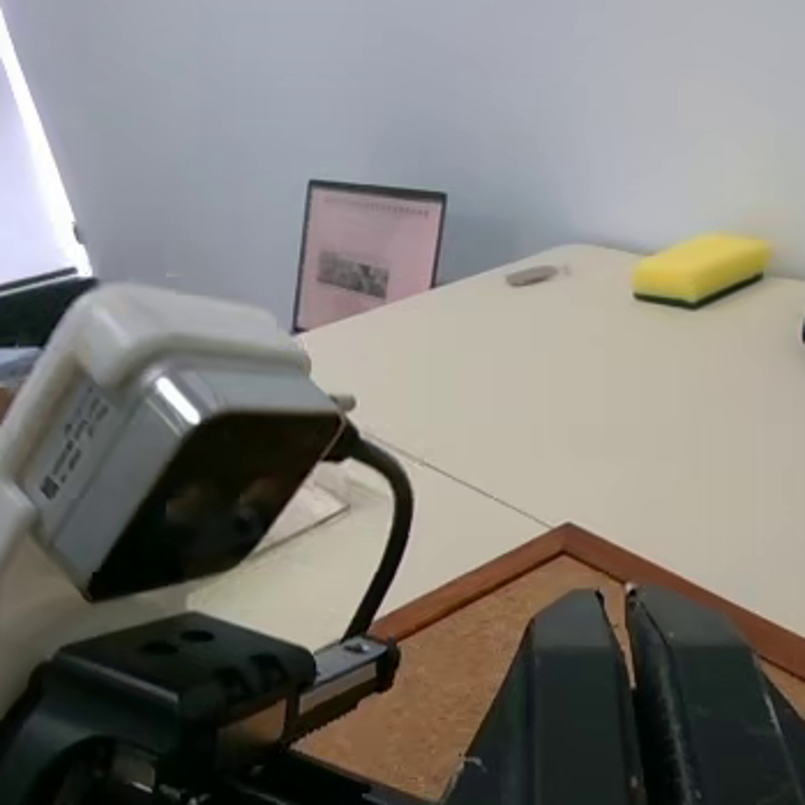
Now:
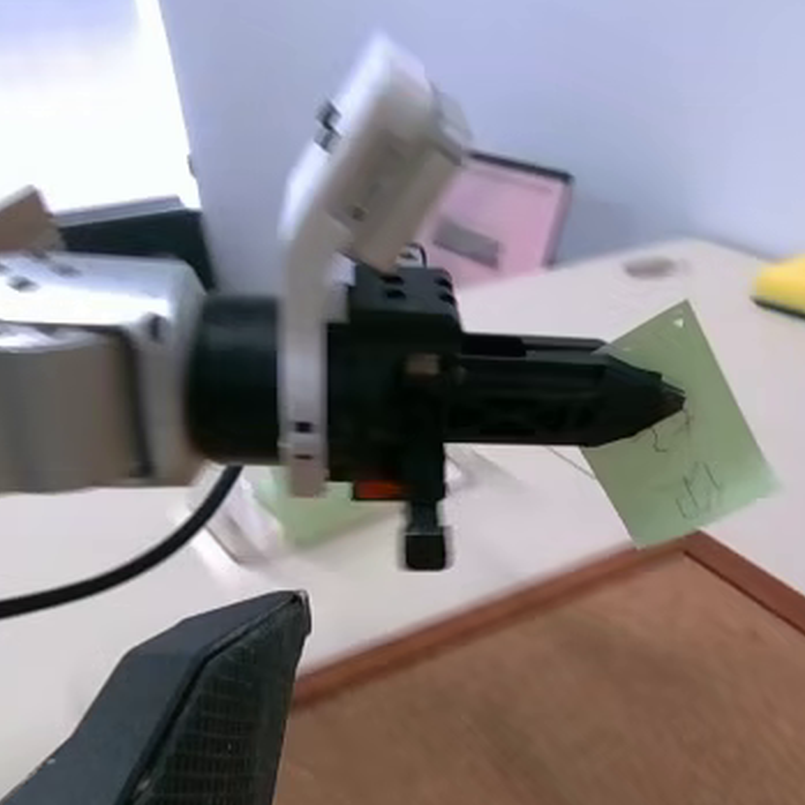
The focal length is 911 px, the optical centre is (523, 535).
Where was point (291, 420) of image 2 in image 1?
moved
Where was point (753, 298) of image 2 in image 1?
[634, 294]
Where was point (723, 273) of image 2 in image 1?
[604, 272]
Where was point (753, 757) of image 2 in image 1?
hidden
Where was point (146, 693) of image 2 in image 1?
on the gripper
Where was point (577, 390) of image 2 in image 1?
moved
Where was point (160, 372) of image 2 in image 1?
moved
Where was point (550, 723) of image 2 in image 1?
[424, 752]
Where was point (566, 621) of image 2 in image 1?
[442, 641]
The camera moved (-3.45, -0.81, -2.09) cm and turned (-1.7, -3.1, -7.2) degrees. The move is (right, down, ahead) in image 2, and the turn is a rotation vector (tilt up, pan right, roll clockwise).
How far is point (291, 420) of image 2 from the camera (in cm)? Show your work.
Same point in image 1: it moved, so can't triangulate
Depth ≈ 23.6 cm
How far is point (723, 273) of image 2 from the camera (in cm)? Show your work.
Same point in image 1: (604, 272)
Lens distortion: small
Corrected for the turn = (604, 272) rotated by (1.7, 3.1, 7.2) degrees = (689, 256)
Disparity in x = 689 - 723 = -34 px
Pixels from centre = 689 - 523 = 166 px
Depth = (focal length * move right - pixels from centre * move ahead) / disparity = (911 * (-3.45) - 166 * (-2.09)) / (-34) = (-3142.95 - (-346.94)) / (-34) = -2796.01 / (-34) = 82.2 cm
